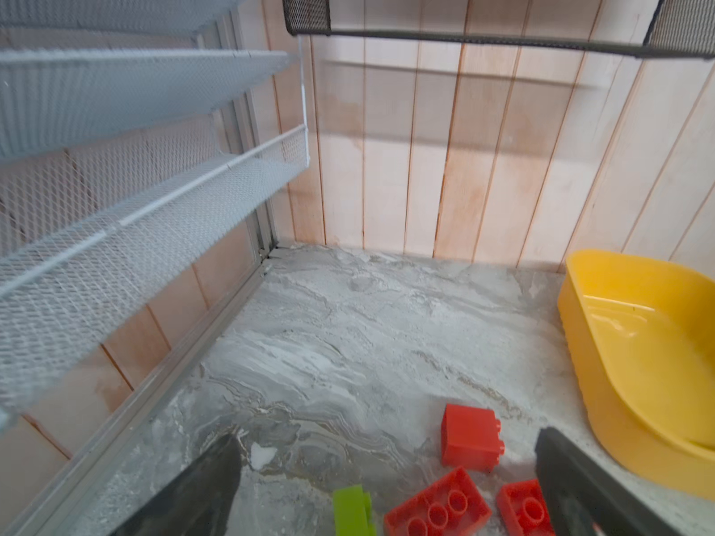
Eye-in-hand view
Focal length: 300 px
(1) would the yellow tub at (705, 403) travel farther from the camera or closer to it on its way to the lime green lego at (353, 508)?
Solution: closer
(2) Would a straight-line move of 80 millimetres from the gripper's fingertips be too short to reach the red lego at (473, 447)?
Solution: yes
(3) Compared with the lime green lego at (353, 508), is the yellow tub at (705, 403) down or up in the picture?
Solution: up
(4) Is moving left what the yellow tub at (705, 403) must do to come in line with the stationary gripper?
Solution: yes
(5) I need the lime green lego at (353, 508) at the red lego at (473, 447). Do I move it left or right in the picture?
Solution: right
